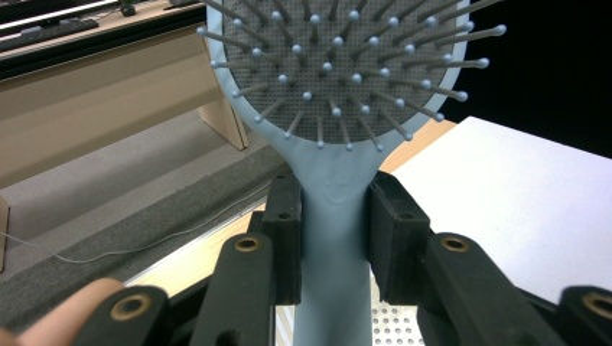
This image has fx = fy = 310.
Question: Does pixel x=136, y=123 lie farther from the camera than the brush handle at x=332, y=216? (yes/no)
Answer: yes

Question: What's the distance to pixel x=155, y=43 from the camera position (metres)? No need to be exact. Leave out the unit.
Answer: 1.29

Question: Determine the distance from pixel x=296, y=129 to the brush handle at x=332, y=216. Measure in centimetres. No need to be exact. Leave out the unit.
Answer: 3

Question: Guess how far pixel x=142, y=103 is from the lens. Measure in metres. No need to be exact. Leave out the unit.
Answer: 1.37

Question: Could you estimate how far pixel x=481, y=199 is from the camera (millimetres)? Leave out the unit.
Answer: 361

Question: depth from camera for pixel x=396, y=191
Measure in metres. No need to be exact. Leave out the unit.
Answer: 0.09

